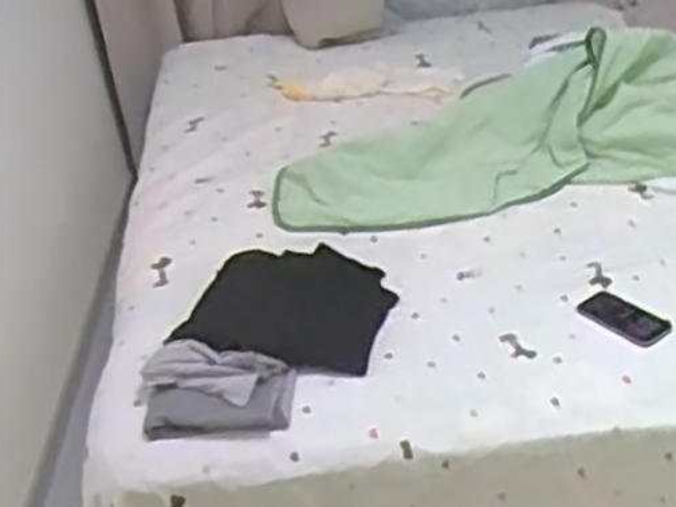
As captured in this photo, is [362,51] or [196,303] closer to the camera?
[196,303]

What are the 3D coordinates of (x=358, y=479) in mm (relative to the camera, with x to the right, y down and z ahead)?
(32, 347, 1473)

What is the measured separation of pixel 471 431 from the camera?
4.877 ft

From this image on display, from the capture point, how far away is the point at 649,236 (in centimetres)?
179.0

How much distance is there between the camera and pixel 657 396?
1.51 m

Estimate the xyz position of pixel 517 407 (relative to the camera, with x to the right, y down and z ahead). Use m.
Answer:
(0.283, 0.243, 1.503)

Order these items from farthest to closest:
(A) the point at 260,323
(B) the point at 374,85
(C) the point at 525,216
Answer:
(B) the point at 374,85
(C) the point at 525,216
(A) the point at 260,323

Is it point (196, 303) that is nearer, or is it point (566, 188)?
point (196, 303)

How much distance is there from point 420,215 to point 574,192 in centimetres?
33.2

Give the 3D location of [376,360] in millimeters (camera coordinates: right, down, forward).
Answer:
(64, 179, 1604)

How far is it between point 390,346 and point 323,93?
0.88m

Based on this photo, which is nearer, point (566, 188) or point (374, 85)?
point (566, 188)

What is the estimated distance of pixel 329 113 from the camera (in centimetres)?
226.6

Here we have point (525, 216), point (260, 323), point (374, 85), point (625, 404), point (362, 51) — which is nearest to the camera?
point (625, 404)

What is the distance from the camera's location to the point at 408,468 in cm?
147.5

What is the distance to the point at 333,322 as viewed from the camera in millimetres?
1670

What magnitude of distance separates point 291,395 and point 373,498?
0.21 m

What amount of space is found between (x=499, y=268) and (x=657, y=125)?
0.52m

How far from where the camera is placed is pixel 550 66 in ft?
6.88

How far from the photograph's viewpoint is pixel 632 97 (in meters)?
2.03

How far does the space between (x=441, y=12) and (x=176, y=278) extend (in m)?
1.37

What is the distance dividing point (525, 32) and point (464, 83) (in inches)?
26.70

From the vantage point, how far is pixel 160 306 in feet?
5.87
